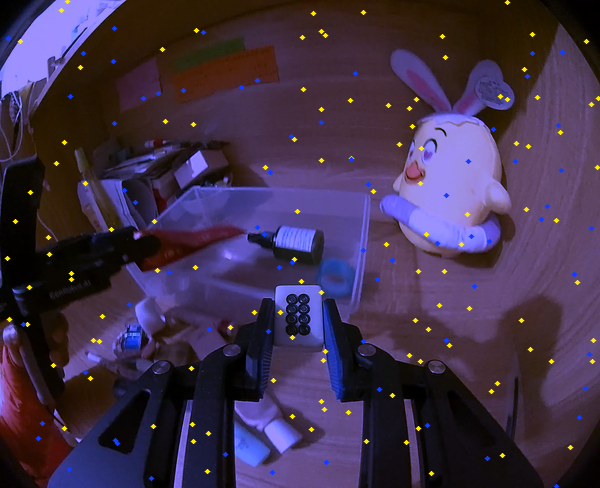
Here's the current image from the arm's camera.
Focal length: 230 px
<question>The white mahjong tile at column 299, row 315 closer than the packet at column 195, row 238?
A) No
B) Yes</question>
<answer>B)</answer>
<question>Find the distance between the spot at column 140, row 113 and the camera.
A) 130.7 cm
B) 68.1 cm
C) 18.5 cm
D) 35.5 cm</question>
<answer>D)</answer>
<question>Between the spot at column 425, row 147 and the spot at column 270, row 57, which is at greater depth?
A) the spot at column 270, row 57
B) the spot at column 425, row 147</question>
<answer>A)</answer>
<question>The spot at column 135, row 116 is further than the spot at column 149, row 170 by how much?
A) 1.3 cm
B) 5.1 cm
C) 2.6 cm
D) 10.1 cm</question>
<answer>B)</answer>
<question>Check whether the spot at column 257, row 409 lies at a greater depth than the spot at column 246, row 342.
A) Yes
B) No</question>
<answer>A)</answer>
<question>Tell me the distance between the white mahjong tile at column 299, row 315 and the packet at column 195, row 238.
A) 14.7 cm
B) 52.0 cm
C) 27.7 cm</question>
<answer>A)</answer>
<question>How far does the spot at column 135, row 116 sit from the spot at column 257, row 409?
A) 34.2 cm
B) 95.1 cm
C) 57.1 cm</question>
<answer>C)</answer>
